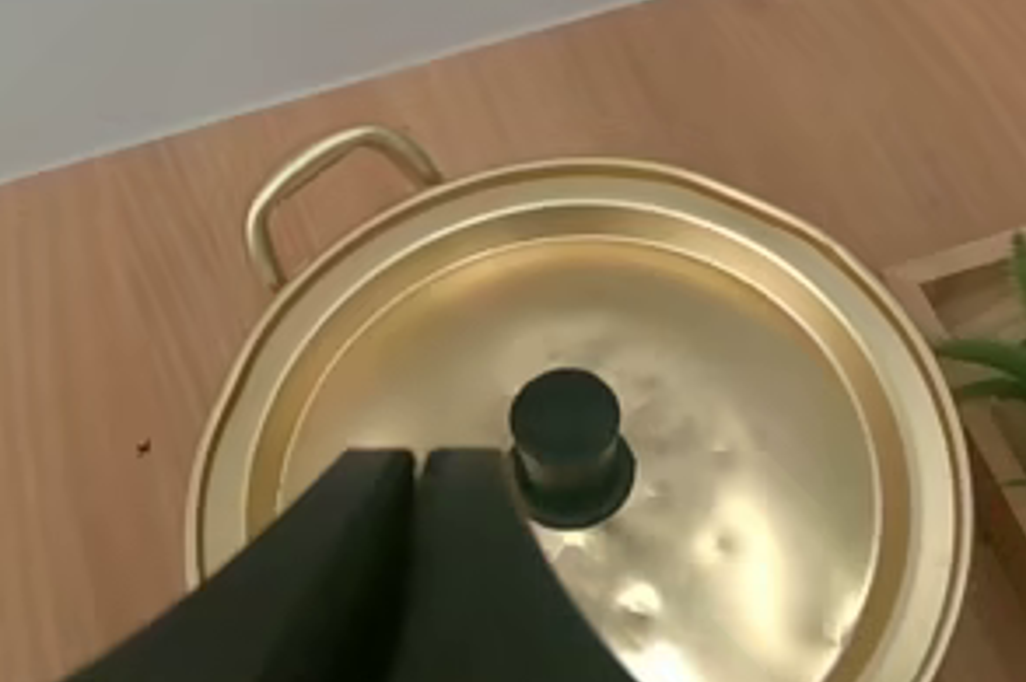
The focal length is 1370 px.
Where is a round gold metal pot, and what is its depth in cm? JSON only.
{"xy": [775, 382], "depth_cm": 31.3}
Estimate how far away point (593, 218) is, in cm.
34.4
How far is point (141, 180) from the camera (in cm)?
45.7
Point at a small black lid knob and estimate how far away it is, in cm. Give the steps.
Pixel: (569, 442)
Endpoints: (546, 371), (591, 525)
Size in pixels = √((591 − 546)² + (525 − 371)²) = 160 px
Real size ≈ 3.5 cm
Depth = focal length × real size / size in pixels = 1370 × 3.5 / 160 = 30.0 cm
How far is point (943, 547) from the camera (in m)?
0.28
